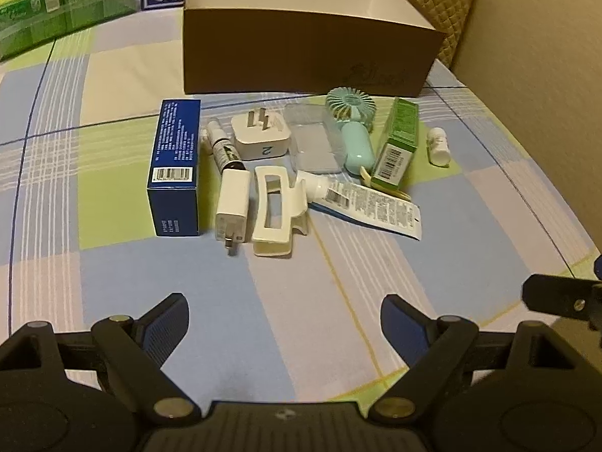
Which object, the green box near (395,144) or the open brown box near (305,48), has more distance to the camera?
The open brown box

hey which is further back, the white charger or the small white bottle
The small white bottle

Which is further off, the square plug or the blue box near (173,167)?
The square plug

